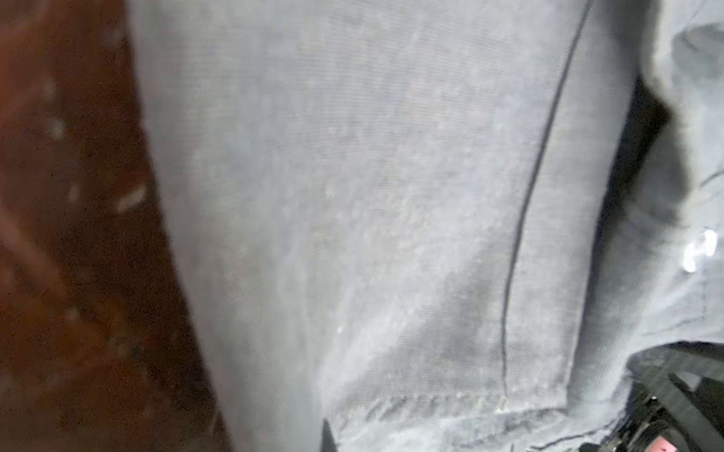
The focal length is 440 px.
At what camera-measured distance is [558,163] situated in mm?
94

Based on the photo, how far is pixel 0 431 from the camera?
56mm

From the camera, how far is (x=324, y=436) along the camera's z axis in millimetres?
87

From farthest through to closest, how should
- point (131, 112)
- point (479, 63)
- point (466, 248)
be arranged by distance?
1. point (466, 248)
2. point (479, 63)
3. point (131, 112)

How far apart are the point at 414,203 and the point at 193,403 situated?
0.052 meters

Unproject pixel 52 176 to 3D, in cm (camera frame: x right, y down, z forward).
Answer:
(-3.6, -0.5, 4.6)

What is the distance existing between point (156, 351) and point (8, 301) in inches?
0.92

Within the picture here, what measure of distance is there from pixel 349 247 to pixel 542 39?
0.045 meters

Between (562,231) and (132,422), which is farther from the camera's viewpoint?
(562,231)

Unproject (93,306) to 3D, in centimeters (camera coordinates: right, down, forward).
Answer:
(-3.7, 1.0, 5.7)

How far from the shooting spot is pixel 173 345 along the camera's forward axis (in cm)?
6.9

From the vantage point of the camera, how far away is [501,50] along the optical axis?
70mm

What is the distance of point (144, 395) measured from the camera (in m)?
0.070

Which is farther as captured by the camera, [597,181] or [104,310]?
[597,181]

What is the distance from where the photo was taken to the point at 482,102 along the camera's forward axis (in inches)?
2.89

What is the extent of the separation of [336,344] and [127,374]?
38 mm

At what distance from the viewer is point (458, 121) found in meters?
0.073

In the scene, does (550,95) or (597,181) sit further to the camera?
(597,181)

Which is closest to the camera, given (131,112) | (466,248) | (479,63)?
(131,112)

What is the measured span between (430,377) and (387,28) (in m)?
0.080

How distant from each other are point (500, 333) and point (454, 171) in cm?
5.0

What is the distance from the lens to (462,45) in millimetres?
65

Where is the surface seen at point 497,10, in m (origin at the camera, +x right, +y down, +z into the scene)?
(0.020, -0.030, 0.066)
